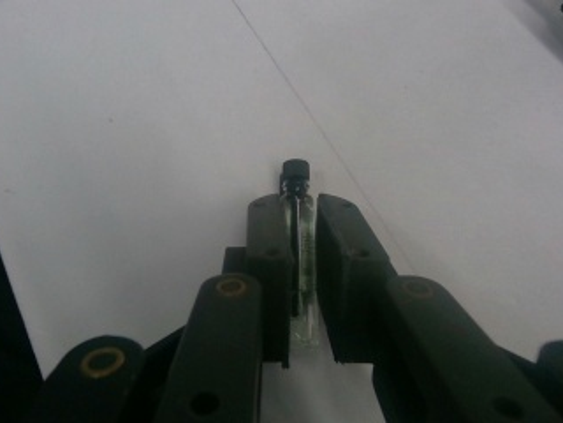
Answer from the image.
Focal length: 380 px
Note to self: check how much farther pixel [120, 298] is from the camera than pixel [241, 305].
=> 4.6 cm.
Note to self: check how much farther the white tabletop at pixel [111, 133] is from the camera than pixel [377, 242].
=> 4.5 cm.
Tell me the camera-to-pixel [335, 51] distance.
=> 12.9 cm.
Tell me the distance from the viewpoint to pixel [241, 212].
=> 11.7 cm.
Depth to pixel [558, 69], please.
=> 12.4 cm.
